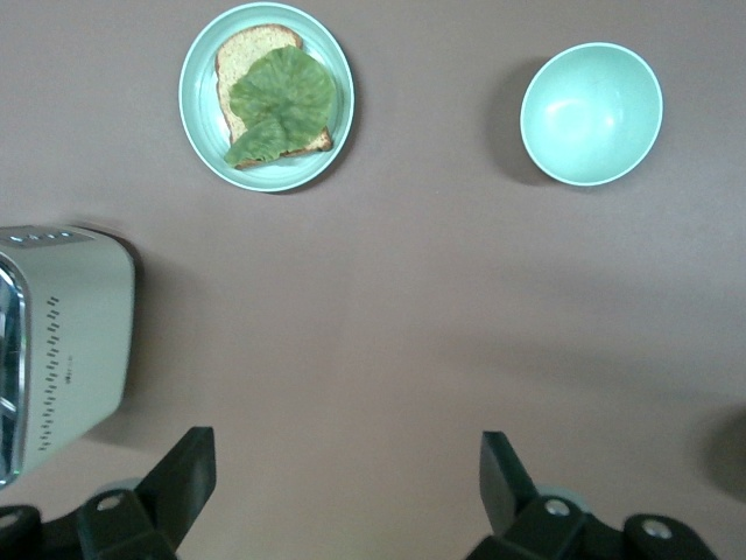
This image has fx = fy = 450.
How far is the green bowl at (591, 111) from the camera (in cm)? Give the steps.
Real size ≈ 13.6 cm
Edges: (561, 53), (622, 175)
Size in pixels = √((622 − 561)² + (175 − 53)²) = 136 px
Depth = focal length × real size ÷ size in pixels = 450 × 13.6 ÷ 136 = 45.0 cm
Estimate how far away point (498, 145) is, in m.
0.506
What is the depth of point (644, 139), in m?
0.453
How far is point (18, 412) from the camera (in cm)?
42.5
